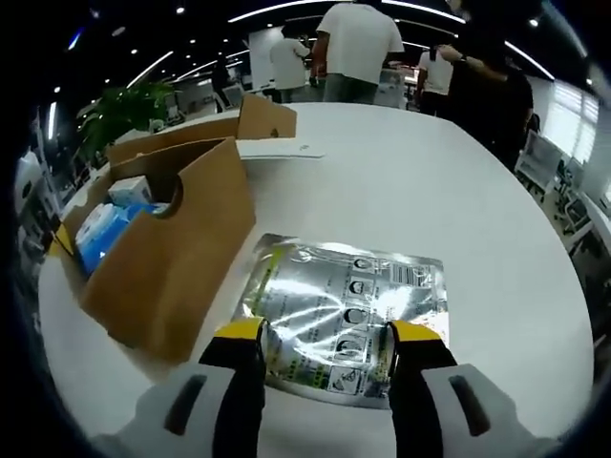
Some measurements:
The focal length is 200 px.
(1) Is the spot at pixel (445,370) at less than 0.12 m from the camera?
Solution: Yep.
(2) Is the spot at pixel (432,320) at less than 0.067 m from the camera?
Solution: Nope.
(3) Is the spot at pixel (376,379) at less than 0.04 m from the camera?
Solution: Nope.
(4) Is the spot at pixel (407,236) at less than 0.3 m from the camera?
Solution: Yep.
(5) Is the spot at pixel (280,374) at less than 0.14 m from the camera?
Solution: Yep.
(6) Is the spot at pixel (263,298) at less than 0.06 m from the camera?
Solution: Nope.
